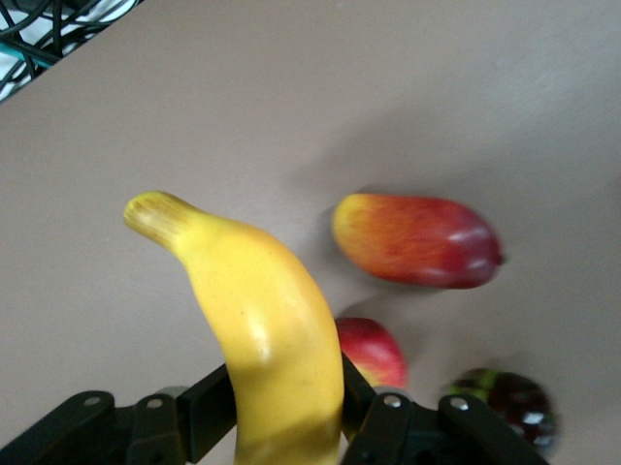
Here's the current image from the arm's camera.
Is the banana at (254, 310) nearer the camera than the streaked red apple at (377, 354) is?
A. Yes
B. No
A
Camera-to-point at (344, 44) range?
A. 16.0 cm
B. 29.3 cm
B
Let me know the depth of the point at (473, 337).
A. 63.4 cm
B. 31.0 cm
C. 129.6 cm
B
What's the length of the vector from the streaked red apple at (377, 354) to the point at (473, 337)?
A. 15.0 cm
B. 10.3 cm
B
